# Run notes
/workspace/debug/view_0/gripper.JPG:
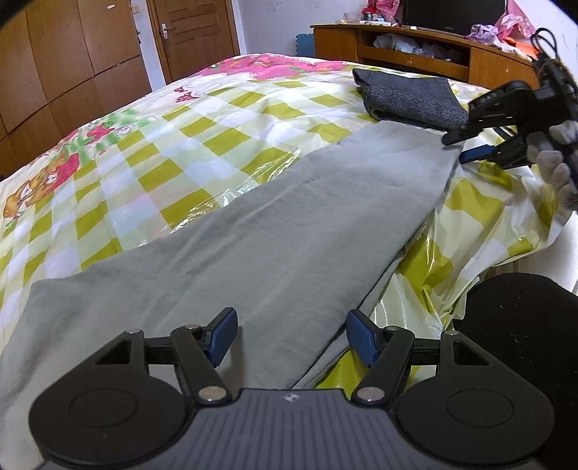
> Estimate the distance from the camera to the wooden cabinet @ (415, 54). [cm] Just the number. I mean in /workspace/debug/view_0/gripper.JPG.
87.2
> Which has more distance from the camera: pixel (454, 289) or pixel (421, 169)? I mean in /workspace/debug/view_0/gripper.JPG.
pixel (421, 169)
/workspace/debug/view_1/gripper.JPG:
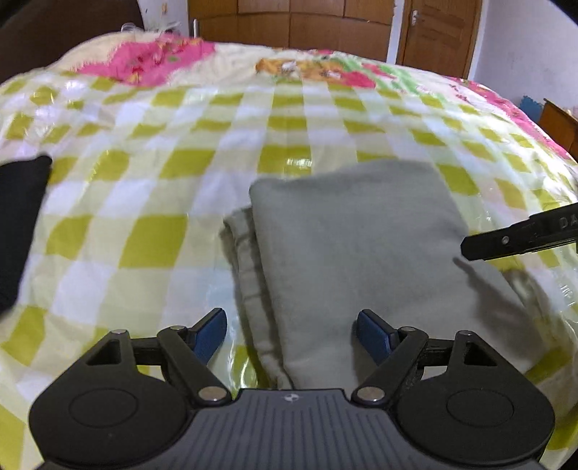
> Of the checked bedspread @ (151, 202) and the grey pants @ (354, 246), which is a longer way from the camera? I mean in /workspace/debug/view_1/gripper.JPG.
checked bedspread
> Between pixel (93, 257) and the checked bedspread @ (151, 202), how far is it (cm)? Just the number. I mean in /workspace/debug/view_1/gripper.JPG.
7.9
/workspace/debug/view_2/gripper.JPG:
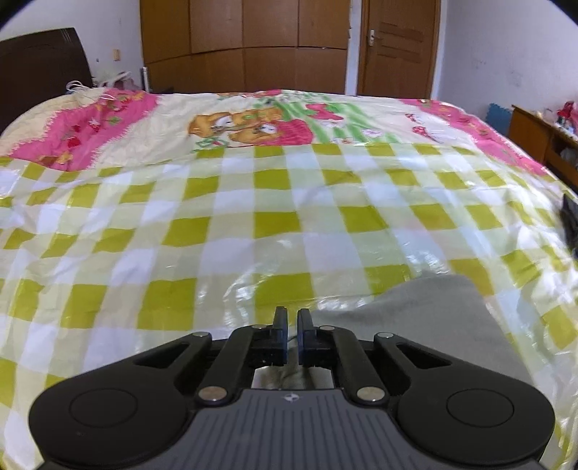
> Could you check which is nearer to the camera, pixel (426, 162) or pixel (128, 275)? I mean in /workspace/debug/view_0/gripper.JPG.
pixel (128, 275)
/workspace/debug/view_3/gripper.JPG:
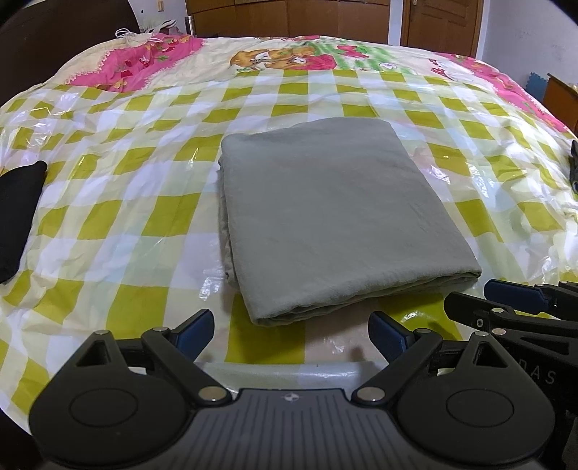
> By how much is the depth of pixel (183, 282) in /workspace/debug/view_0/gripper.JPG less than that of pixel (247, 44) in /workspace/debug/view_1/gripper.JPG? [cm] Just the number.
150.7
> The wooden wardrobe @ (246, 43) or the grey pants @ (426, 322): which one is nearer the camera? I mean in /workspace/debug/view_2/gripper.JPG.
grey pants
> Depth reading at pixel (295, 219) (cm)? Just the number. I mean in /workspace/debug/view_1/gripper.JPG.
18.3
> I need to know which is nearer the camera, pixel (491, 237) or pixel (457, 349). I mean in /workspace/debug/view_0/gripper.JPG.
pixel (457, 349)
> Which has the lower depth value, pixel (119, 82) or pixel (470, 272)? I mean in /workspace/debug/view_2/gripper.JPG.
pixel (470, 272)
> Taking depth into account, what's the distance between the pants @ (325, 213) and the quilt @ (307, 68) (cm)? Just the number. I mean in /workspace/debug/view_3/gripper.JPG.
53.4
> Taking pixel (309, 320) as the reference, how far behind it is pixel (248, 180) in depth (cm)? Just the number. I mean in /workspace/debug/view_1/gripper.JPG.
10.9
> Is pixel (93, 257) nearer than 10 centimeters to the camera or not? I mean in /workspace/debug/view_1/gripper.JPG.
no
